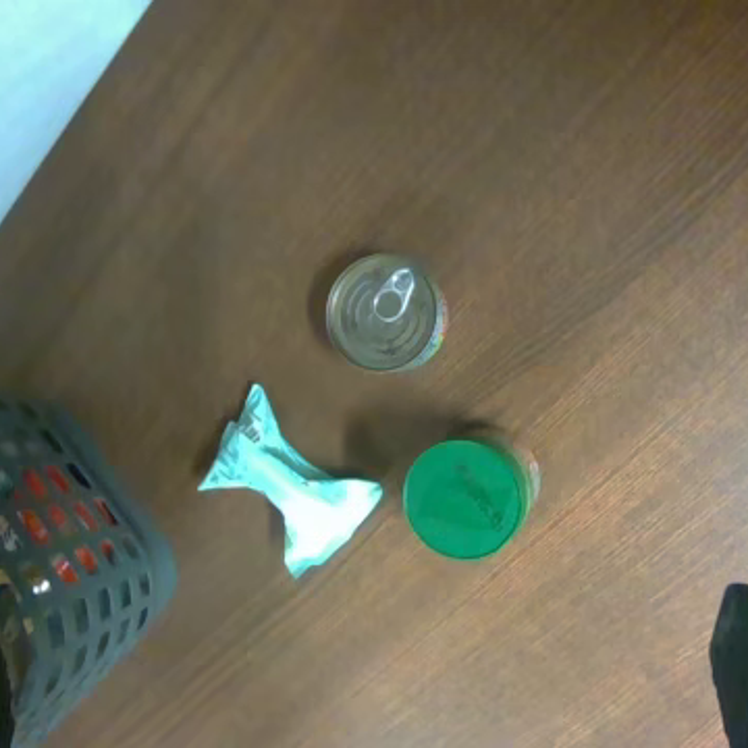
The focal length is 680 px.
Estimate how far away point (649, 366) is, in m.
0.411
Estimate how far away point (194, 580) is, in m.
0.521
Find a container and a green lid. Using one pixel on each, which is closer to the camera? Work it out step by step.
Container: pixel (387, 314), depth ~ 43.4 cm
Green lid: pixel (466, 487), depth ~ 36.4 cm
Comparison: 36.4 < 43.4
Closer: green lid
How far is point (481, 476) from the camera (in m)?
0.362
